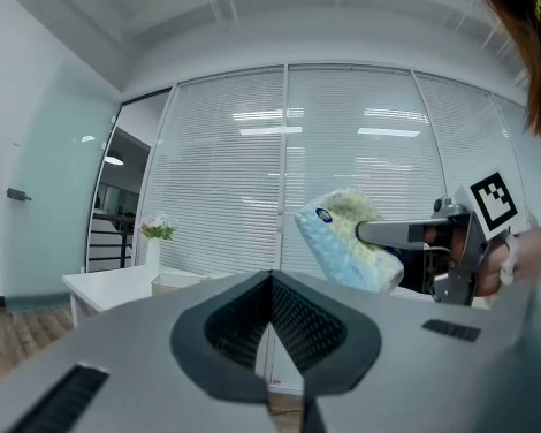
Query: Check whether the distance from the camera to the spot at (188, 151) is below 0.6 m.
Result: no
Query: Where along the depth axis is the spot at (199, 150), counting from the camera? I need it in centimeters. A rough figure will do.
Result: 122 cm
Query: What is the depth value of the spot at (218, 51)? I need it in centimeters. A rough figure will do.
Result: 128 cm
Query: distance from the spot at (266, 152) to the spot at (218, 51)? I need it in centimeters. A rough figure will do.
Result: 138 cm
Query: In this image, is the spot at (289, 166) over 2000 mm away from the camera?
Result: no
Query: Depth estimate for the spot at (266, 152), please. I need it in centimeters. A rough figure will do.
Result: 112 cm
